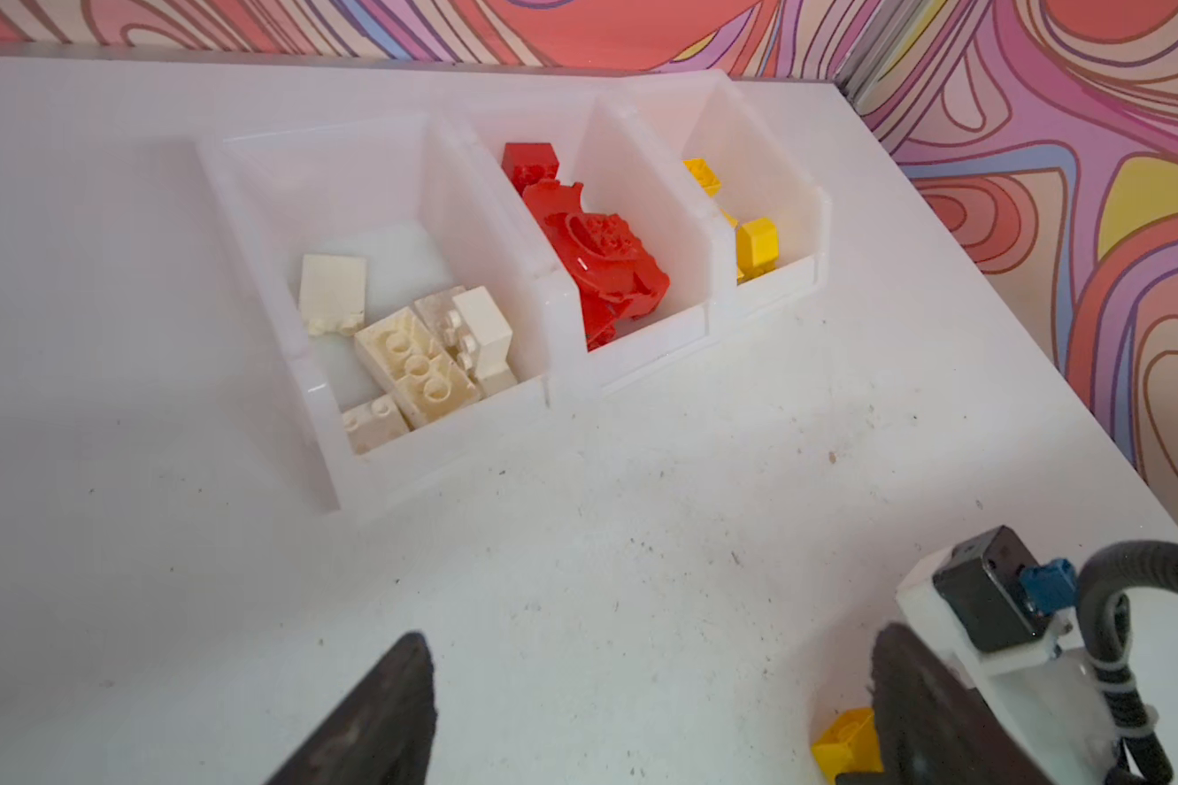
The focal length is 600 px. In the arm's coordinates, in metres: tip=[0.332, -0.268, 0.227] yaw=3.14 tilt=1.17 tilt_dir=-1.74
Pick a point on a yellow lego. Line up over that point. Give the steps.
Yellow lego: pixel (756, 234)
Spot straight below the gripper: (451, 781)
Gap right in the image ≈ 0.165 m
Gap up in the image ≈ 0.324 m
Image right, in the arm's axes = (cos(yaw), sin(yaw)) = (cos(3.14), sin(3.14)) = (-1.000, 0.002)
Image up, in the arm's axes = (-sin(yaw), cos(yaw)) = (-0.002, -1.000)
Move = gap right · image right + gap up · image up = 0.165 · (-1.000, 0.002) + 0.324 · (-0.002, -1.000) = (-0.166, -0.324) m
Target = tip + move = (0.332, -0.268) + (-0.166, -0.324) = (0.166, -0.592) m
Length of the move = √((-0.166)² + (-0.324)²) = 0.364 m
Lined up before moving (within 0.02 m)? 0.364 ≥ 0.02, so no
